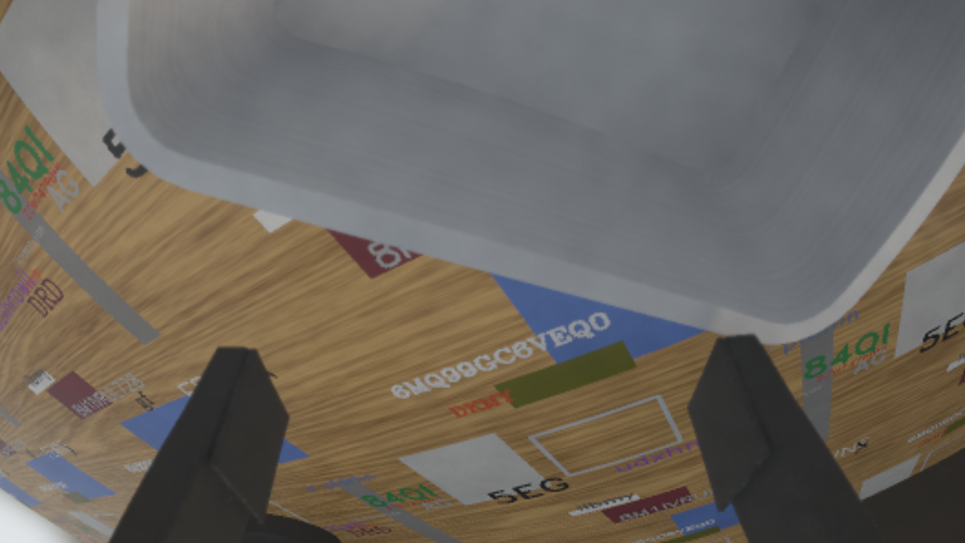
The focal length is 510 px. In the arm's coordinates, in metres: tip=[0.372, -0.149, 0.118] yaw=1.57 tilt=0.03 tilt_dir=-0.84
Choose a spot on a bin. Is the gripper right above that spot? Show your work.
Bin: at (552, 57)
Where the gripper would land: (488, 182)
Offset right in the picture ≈ 0.018 m
Offset up in the picture ≈ 0.042 m
Picture right, in the arm's axes = (cos(yaw), sin(yaw)) = (cos(1.57), sin(1.57)) = (0.001, 1.000)
Picture up, in the arm's axes = (-sin(yaw), cos(yaw)) = (-1.000, 0.001)
Move = offset right * picture right + offset up * picture up = 0.018 * (0.001, 1.000) + 0.042 * (-1.000, 0.001) = (-0.042, 0.018) m
New position = tip + move = (0.372, -0.149) + (-0.042, 0.018) = (0.330, -0.131) m
Distance to move = sqrt((-0.042)^2 + 0.018^2) = 0.046 m
Lined up (within 0.02 m)? 0.046 >= 0.02, so no
